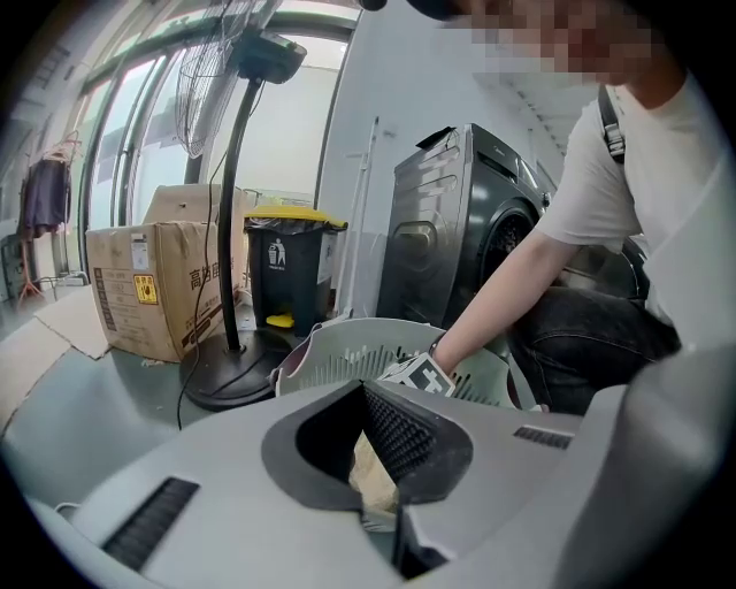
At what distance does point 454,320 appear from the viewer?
47.8 centimetres

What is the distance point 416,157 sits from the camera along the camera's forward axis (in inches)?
21.63

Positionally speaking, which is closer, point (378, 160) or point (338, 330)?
point (338, 330)

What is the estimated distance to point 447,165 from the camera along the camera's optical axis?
411 millimetres

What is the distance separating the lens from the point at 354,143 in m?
0.826

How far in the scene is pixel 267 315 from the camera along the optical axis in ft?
2.483

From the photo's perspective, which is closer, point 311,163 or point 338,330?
point 338,330

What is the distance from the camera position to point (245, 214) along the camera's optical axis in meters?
0.581

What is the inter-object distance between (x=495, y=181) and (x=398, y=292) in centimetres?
51.6

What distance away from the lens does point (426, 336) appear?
0.344 metres

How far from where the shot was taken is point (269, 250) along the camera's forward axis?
2.109 ft

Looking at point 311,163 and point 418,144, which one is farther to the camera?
point 311,163

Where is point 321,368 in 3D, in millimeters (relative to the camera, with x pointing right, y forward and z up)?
(-79, 296, -130)

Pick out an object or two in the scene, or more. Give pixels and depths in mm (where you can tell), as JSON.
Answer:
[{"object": "cardboard box", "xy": [143, 287]}, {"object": "dark washing machine", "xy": [460, 219], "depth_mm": 398}, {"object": "black stand", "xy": [228, 212], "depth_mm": 368}, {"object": "yellow lid", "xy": [297, 214], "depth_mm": 558}]

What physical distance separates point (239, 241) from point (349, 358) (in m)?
0.985

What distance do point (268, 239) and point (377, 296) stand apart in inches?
23.38

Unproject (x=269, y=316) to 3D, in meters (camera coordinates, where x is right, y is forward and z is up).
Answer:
(-0.449, 0.758, -0.096)

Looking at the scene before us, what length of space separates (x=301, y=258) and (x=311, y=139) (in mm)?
1044
